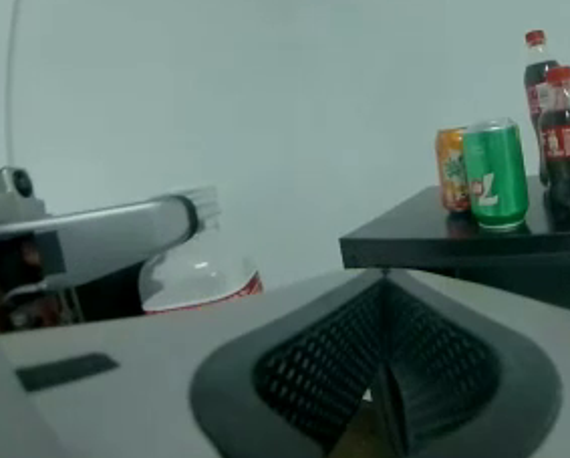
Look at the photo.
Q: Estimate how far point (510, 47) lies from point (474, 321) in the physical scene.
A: About 0.813 metres, straight-line.
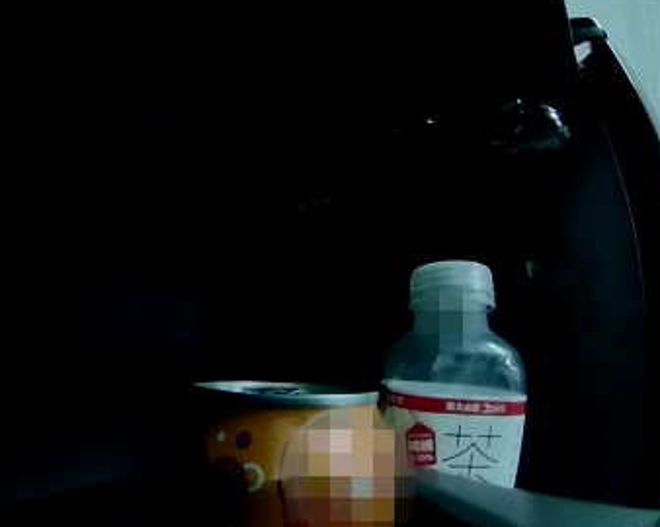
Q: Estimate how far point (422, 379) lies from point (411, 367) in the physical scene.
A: About 0.008 metres, straight-line.
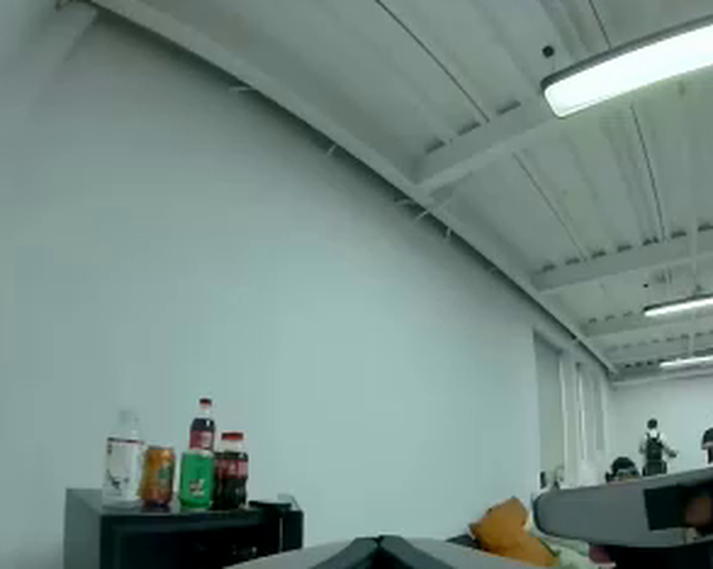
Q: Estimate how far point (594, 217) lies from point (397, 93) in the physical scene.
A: About 1.759 metres, straight-line.
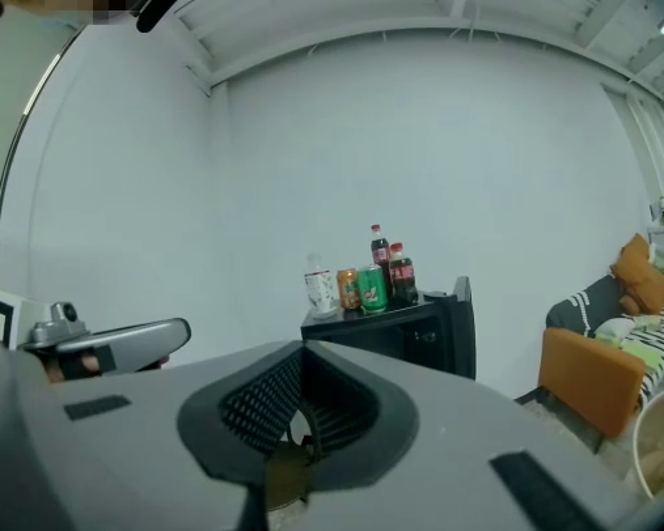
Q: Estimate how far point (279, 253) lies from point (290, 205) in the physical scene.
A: About 0.268 metres, straight-line.
